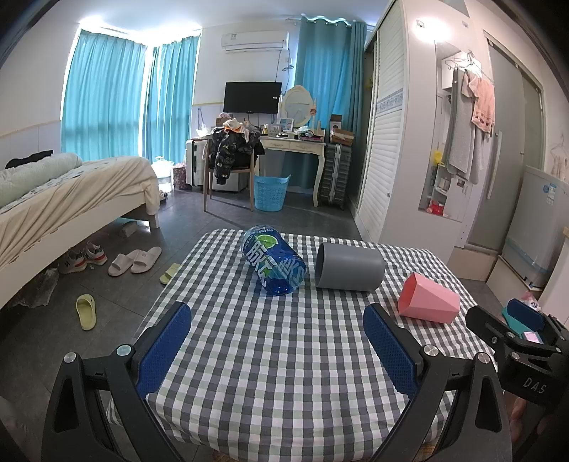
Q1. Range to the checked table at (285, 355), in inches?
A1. 8.8 in from the camera.

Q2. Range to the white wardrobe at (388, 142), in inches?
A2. 48.8 in from the camera.

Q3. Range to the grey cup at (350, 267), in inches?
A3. 12.4 in from the camera.

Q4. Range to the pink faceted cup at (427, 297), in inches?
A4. 9.9 in from the camera.

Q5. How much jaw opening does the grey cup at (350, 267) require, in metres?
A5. Around 0.071 m, I'd say.

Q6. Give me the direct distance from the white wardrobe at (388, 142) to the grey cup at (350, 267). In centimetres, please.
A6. Close to 134.1 cm.

